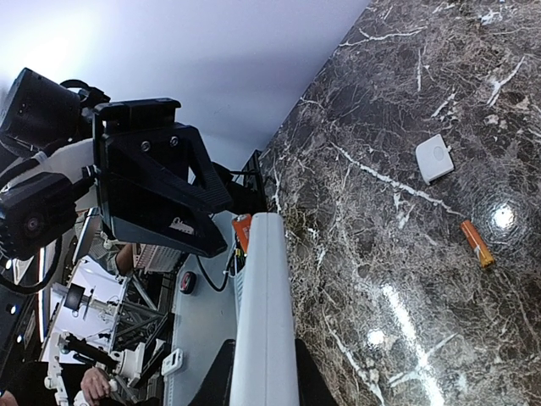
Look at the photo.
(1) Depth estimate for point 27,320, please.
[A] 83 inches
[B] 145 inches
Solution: [B] 145 inches
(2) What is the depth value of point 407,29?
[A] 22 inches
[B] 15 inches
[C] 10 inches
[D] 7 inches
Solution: [B] 15 inches
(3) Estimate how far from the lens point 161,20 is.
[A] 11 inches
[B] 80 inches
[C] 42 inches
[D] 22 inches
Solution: [D] 22 inches
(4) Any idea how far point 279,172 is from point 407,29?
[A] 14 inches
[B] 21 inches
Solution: [A] 14 inches
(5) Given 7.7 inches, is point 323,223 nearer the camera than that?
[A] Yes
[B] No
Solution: [B] No
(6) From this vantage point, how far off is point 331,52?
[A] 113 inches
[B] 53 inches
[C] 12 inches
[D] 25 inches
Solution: [D] 25 inches
